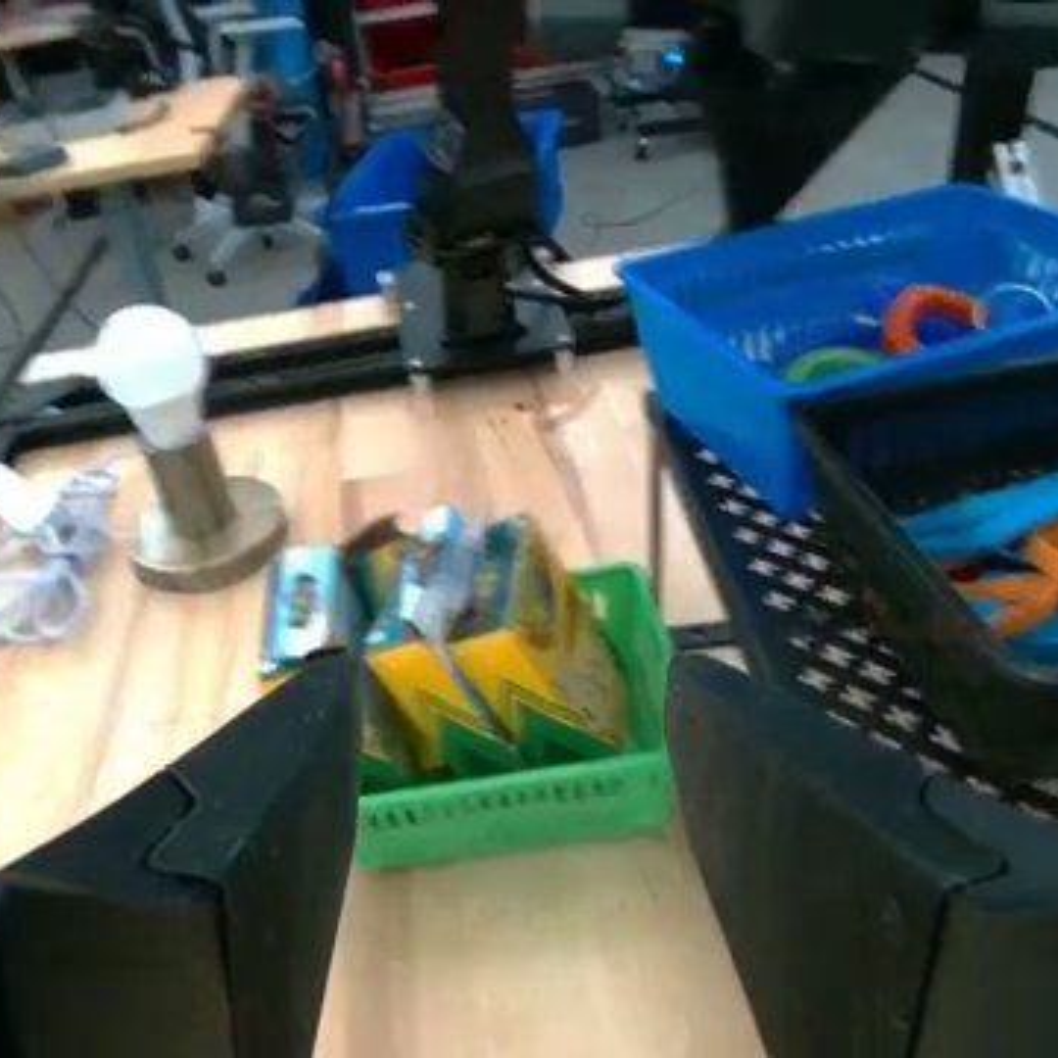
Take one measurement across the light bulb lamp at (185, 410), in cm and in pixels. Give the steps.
Actual size ~ 15.7 cm
Opposite edges: (166, 309), (218, 586)
Apparent size = sqrt((218 - 166)**2 + (586 - 309)**2) = 282 px
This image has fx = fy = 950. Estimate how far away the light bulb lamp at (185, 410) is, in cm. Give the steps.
Distance = focal length * actual size / apparent size = 950 * 15.7 / 282 = 52.9 cm
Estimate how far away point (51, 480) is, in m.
0.68
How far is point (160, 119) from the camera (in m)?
1.97
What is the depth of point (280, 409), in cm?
72.1
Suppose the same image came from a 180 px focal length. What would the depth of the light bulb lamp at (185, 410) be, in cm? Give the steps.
Distance = focal length * actual size / apparent size = 180 * 15.7 / 282 = 10.0 cm
